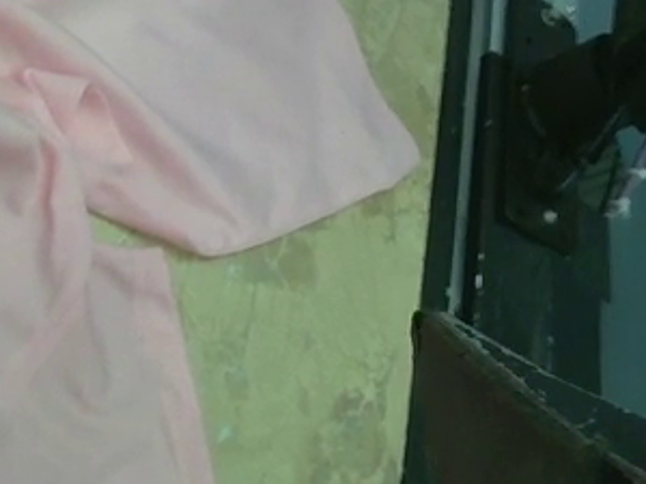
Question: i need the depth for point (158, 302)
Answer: 36.8 centimeters

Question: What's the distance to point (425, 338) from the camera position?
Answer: 14.5 centimeters

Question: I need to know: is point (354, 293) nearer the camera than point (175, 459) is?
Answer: No

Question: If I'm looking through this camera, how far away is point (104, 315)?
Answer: 34.9 centimeters

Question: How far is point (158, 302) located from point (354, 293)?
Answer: 12.4 centimeters

